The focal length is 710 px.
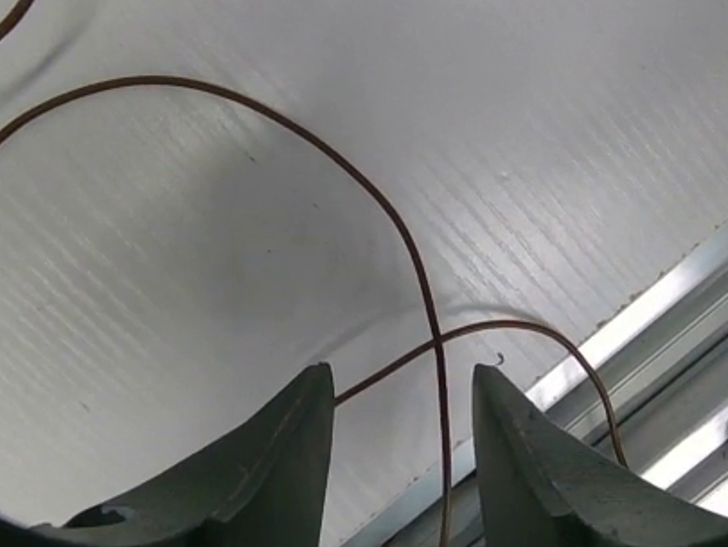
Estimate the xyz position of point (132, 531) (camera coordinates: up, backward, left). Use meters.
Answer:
(-0.022, -0.060, 0.019)

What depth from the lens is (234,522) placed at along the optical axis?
7.0 centimetres

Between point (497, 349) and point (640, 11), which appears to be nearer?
point (640, 11)

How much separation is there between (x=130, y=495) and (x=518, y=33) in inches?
4.88

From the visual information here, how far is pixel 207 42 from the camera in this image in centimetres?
15.2

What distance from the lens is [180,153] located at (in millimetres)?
158

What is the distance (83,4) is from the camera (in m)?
0.149

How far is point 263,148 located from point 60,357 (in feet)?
0.225

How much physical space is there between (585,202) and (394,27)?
60 mm

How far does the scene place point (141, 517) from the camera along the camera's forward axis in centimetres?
6.7

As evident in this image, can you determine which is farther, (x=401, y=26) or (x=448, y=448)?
(x=448, y=448)

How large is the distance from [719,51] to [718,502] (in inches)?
4.74

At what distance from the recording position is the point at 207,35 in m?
0.152

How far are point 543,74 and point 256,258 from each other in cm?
7.8

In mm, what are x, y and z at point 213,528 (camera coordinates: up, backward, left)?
(-23, -63, 13)

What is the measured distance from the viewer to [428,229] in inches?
6.54

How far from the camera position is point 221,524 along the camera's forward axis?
0.066 metres

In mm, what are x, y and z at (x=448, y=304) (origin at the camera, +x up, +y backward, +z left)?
(-8, -172, -21)

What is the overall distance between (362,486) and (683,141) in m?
0.118

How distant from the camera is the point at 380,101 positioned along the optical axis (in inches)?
6.20

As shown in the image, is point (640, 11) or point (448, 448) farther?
point (448, 448)
